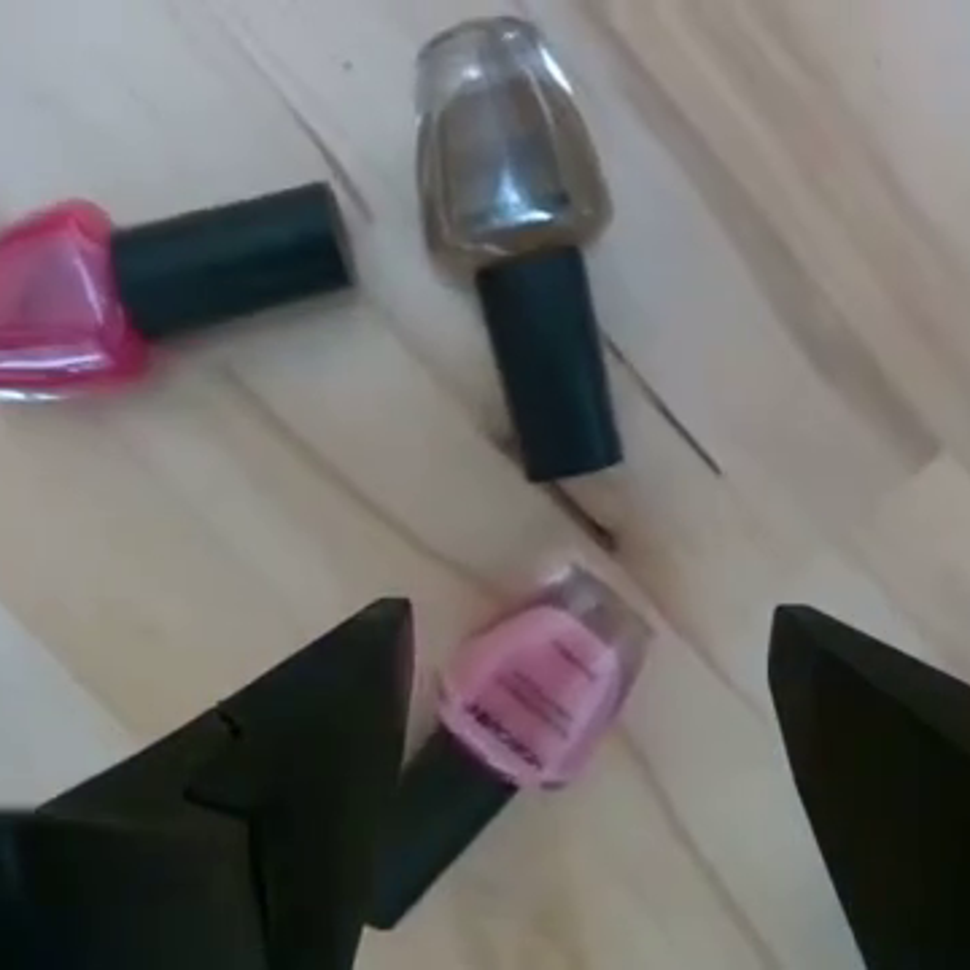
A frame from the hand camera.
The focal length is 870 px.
What is the depth gap between the gripper fingertips and the grey-brown bottle at (515, 216), along the approach direction only?
[a] 34 mm
[b] 21 mm
a
Would you need to slide right to line up with the darker pink bottle at (109, 281)?
[a] No
[b] Yes
a
Quick sanity check: is the light pink bottle at (524, 691) closer than 75 mm to the end effector tips?
[a] Yes
[b] No
a
Tell me the horizontal and vertical moves to align the end effector with the grey-brown bottle at (515, 216).
[a] left by 9 mm; up by 48 mm
[b] left by 9 mm; down by 48 mm
a
